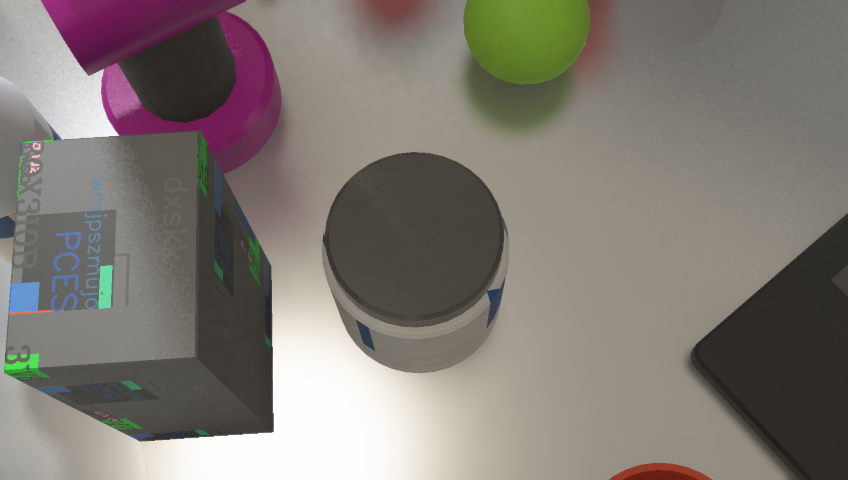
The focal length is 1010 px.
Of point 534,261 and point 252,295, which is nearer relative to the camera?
point 252,295

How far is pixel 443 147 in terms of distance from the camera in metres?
0.565

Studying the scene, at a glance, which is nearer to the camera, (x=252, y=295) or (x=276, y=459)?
(x=252, y=295)

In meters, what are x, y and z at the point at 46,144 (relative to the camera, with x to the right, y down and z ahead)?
(-0.143, -0.036, 0.382)

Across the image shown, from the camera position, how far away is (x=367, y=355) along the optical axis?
0.519m

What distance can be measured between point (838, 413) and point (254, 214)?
320 millimetres

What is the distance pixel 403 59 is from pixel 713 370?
24.5 cm

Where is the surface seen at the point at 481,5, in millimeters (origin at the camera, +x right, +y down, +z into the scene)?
(30, -124, 533)

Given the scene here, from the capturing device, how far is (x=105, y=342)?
1.169 feet

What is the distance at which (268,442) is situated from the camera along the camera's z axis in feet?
1.681

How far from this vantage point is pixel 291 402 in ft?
1.702

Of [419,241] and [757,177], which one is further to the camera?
[757,177]

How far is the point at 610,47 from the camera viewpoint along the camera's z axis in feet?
1.917

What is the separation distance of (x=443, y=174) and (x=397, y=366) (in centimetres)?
11.1

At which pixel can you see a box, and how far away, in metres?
(140, 288), 0.363 metres

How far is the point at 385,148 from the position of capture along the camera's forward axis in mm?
566

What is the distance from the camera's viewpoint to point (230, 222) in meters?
0.433

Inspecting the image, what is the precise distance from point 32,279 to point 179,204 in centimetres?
5.9
